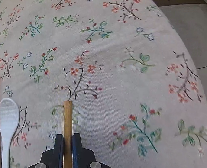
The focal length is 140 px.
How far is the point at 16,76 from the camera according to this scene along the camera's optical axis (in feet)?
0.594

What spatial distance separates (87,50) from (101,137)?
0.320 ft

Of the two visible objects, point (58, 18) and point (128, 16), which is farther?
point (58, 18)

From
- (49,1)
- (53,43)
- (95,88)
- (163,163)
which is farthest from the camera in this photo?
(49,1)

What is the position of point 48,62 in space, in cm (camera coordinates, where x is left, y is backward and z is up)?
(7.0, -17.4, 3.0)

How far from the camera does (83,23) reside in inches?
7.10

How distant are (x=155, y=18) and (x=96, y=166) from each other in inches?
6.79

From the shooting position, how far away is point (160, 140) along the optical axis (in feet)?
0.386

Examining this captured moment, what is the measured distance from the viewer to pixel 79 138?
109 millimetres

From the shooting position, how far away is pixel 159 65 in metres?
0.141

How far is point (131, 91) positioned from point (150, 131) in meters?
0.042

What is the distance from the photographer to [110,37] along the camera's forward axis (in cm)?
16.4

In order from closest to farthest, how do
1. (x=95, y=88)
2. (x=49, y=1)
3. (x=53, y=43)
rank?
(x=95, y=88)
(x=53, y=43)
(x=49, y=1)

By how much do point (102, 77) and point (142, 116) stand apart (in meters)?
0.058

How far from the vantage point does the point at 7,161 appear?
5.38 inches

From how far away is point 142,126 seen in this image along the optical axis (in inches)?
4.91

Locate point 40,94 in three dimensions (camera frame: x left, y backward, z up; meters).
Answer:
(0.077, -0.162, -0.012)

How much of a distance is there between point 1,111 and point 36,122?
71 mm

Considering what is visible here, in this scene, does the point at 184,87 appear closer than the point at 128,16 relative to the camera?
Yes

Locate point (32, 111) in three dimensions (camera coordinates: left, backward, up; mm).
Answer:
(86, -156, -33)

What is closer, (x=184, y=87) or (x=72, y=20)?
(x=184, y=87)

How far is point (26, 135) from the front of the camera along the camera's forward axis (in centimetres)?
14.7

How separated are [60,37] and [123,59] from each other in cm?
9.2
